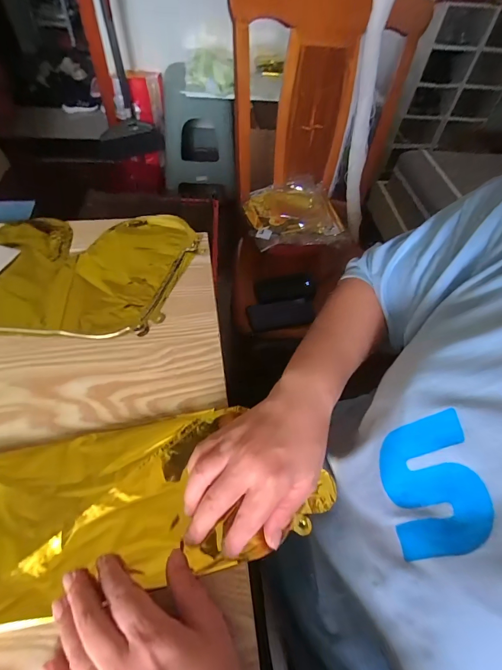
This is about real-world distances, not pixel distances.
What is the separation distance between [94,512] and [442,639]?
261 millimetres

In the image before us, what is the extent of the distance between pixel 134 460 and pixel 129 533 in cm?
5.8

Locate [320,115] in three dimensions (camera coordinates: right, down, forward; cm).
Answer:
(19.7, -62.4, 95.5)

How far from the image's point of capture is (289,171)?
102.7 cm

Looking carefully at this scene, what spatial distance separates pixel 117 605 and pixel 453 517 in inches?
8.77

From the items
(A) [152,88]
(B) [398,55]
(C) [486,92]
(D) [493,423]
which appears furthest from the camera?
(C) [486,92]

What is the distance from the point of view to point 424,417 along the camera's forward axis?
0.217m

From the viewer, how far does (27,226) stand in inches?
19.14

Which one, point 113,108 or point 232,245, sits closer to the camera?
point 232,245

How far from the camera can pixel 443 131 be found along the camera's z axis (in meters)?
2.143

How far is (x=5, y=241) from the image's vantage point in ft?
1.521

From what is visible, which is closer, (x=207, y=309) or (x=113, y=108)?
(x=207, y=309)

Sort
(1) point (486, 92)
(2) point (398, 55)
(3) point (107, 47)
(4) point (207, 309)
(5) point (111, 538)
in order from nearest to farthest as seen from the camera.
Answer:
(5) point (111, 538) < (4) point (207, 309) < (2) point (398, 55) < (3) point (107, 47) < (1) point (486, 92)

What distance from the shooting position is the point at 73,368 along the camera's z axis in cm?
36.7

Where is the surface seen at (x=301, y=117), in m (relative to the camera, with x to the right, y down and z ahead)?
(0.141, -0.608, 0.936)

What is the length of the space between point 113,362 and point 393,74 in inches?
41.87

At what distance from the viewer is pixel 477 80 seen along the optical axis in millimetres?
2020

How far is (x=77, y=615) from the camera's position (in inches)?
8.93

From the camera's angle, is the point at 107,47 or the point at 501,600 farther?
the point at 107,47

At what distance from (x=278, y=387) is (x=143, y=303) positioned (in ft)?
0.726

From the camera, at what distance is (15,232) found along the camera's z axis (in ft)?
1.560

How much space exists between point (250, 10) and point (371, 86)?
37.4cm

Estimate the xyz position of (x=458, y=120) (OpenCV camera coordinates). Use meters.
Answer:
(1.318, -1.365, 2.132)
